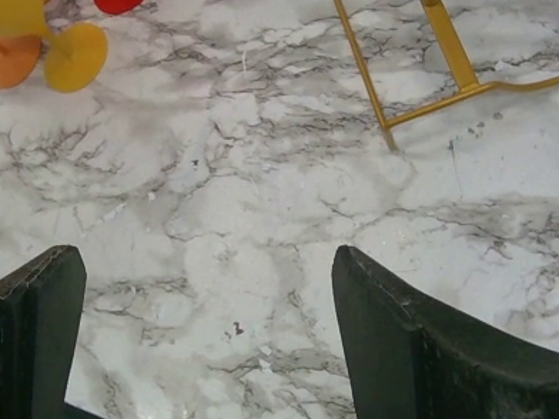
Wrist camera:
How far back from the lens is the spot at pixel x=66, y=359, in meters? 0.13
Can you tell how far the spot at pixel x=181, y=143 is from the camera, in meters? 0.46
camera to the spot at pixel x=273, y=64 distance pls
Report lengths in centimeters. 45
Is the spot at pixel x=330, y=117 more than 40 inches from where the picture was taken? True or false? false
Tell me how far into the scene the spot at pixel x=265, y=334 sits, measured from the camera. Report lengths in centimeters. 40
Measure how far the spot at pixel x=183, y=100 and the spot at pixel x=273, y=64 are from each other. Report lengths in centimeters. 8
